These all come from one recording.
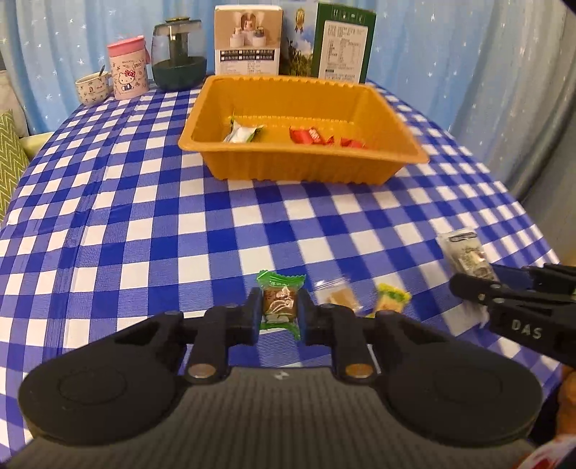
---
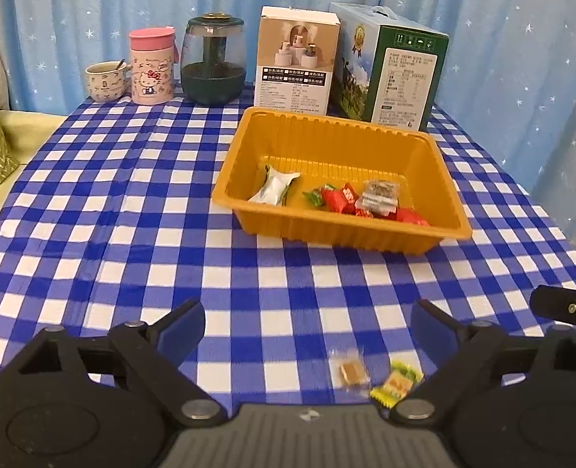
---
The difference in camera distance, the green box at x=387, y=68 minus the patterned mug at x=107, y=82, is -8.9 cm.
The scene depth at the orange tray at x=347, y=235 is 38.8 cm.
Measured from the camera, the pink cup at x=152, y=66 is 59.3 cm away.
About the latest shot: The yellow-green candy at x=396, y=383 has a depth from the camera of 28.0 cm.
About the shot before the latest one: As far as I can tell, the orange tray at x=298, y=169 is 29.0 cm from the camera.
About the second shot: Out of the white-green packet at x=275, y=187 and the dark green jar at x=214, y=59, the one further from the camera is the dark green jar.
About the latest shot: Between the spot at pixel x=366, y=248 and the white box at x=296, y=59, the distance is 35.9 cm.
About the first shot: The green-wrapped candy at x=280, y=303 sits 13.6 cm from the camera.
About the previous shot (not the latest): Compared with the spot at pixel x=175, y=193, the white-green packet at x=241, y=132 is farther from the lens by 4.5 cm.
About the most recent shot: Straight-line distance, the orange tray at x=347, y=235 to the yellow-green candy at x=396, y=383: 16.7 cm.
